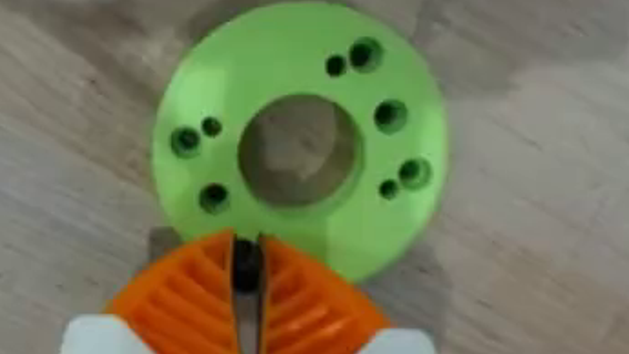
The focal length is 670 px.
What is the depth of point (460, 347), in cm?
24.0
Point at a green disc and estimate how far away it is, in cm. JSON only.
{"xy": [296, 48], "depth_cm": 19.5}
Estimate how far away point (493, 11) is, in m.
0.211
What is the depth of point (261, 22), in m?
0.194
